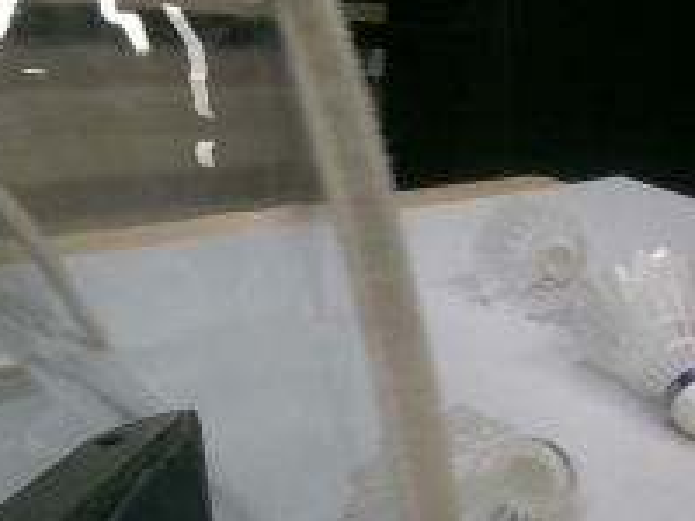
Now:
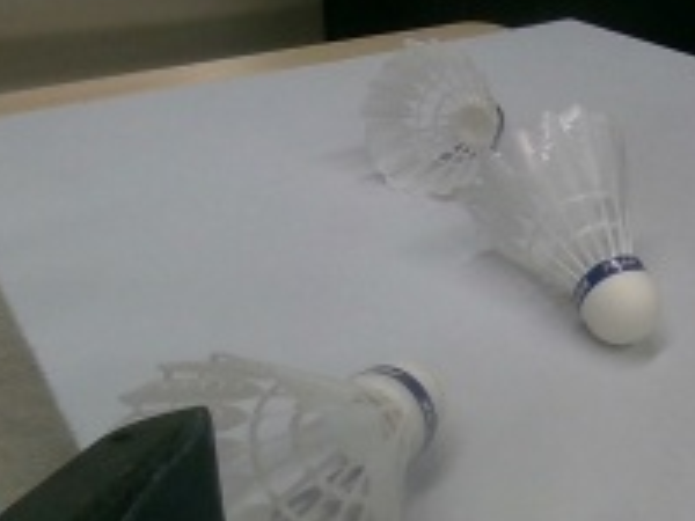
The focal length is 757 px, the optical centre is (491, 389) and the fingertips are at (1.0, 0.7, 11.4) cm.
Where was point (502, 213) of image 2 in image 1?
[602, 330]
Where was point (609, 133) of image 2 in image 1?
[689, 269]
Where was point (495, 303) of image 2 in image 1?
[594, 403]
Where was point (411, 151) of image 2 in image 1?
[510, 280]
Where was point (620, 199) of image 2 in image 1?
out of view
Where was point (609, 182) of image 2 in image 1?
[691, 307]
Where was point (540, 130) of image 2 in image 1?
[634, 265]
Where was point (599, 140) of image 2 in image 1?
[682, 274]
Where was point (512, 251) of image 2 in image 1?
[606, 361]
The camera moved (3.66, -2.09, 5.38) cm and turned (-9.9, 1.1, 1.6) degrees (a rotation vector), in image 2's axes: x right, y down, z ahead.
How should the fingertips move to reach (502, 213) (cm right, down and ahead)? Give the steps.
In image 1: (602, 330)
Lens distortion: small
Without the rotation = (602, 330) rotated by (9.9, -1.1, -1.6) degrees = (587, 193)
Disparity in x = 587 - 502 = 85 px
Pixels from centre = 587 - 491 = 96 px
Depth = (focal length · move right - pixels from centre · move ahead) / disparity = (757 · 3.66 - 96 · 5.38) / 85 = (2770.62 - 516.48) / 85 = 2254.14 / 85 = 26.5 cm
Right of the camera = (x - centre x) · depth / focal length = (502 - 491) · 26.5 / 757 = 0.4 cm
Down from the camera = (y - centre y) · depth / focal length = (213 - 389) · 26.5 / 757 = -6.2 cm
Offset = (right, down, depth) - fingertips = (0.4, -6.2, 26.5) - (1.0, 0.7, 11.4) = (-0.6, -6.9, 15.1) cm
Between the fingers? no
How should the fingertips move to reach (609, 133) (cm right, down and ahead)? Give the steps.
In image 1: (689, 269)
Lens distortion: small
Without the rotation = (689, 269) rotated by (9.9, -1.1, -1.6) degrees = (677, 125)
Disparity in x = 677 - 609 = 68 px
Pixels from centre = 677 - 491 = 186 px
Depth = (focal length · move right - pixels from centre · move ahead) / disparity = (757 · 3.66 - 186 · 5.38) / 68 = (2770.62 - 1000.68) / 68 = 1769.94 / 68 = 26.0 cm
Right of the camera = (x - centre x) · depth / focal length = (609 - 491) · 26.0 / 757 = 4.1 cm
Down from the camera = (y - centre y) · depth / focal length = (133 - 389) · 26.0 / 757 = -8.8 cm
Offset = (right, down, depth) - fingertips = (4.1, -8.8, 26.0) - (1.0, 0.7, 11.4) = (3.1, -9.5, 14.6) cm
Between the fingers? no
